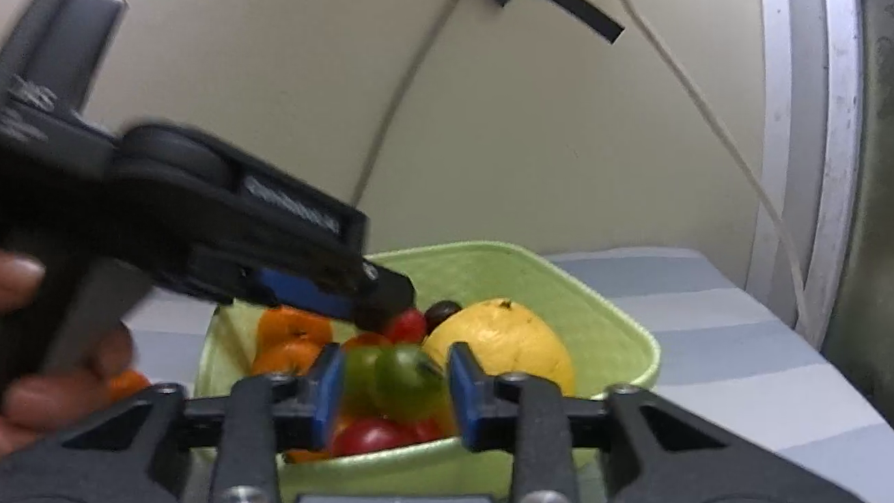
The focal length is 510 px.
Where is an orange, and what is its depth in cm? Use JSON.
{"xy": [282, 324], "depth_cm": 25.0}
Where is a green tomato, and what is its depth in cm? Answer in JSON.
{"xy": [407, 389], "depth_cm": 17.2}
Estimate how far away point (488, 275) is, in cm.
30.5
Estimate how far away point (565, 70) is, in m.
0.38
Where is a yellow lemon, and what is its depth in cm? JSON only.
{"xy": [506, 333], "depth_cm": 18.6}
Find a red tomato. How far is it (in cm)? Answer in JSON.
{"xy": [369, 435], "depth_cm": 15.7}
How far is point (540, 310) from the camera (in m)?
0.26
